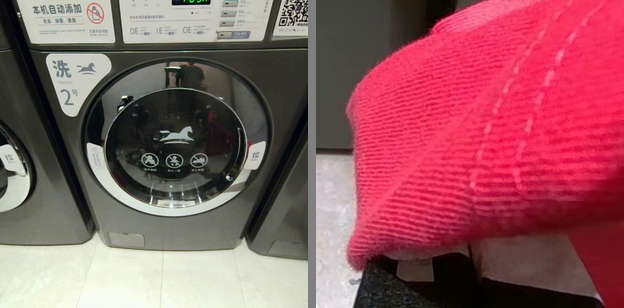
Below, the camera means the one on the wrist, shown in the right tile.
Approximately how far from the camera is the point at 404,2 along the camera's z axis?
648 millimetres

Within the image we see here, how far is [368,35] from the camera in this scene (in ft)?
2.210

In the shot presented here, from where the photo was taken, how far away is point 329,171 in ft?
2.801

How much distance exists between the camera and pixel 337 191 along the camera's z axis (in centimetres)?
83.4

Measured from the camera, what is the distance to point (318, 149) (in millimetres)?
869

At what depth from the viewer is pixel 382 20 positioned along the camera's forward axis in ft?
2.153

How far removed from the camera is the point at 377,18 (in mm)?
653

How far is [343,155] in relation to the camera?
872 millimetres

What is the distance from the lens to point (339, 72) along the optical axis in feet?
2.348
